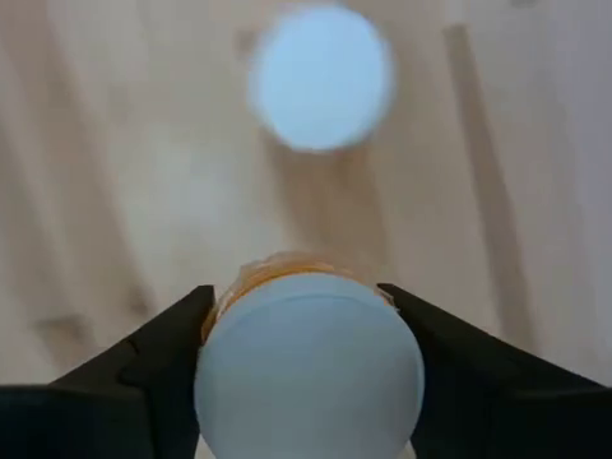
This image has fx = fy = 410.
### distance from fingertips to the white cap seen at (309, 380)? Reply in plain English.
Straight-line range from the fingertips to the white cap seen at (309, 380): 0.038 meters.

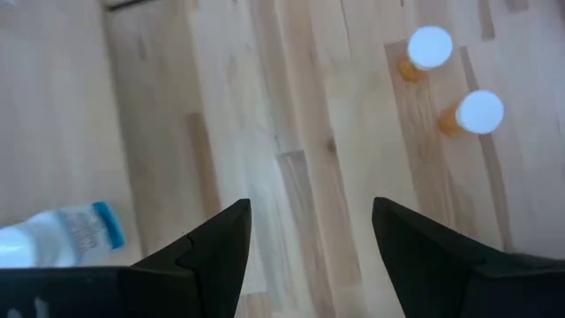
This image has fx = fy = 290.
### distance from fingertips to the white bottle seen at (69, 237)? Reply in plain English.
Straight-line range from the fingertips to the white bottle seen at (69, 237): 0.201 meters.

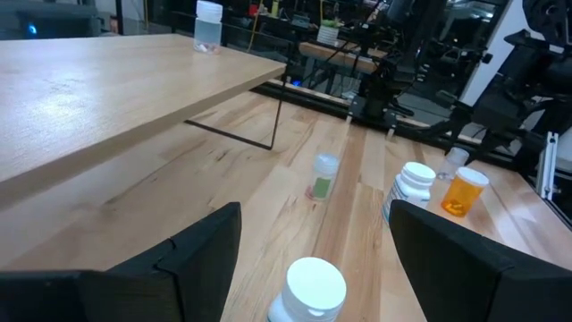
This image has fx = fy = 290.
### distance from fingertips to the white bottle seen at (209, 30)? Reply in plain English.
Straight-line range from the fingertips to the white bottle seen at (209, 30): 0.352 meters.

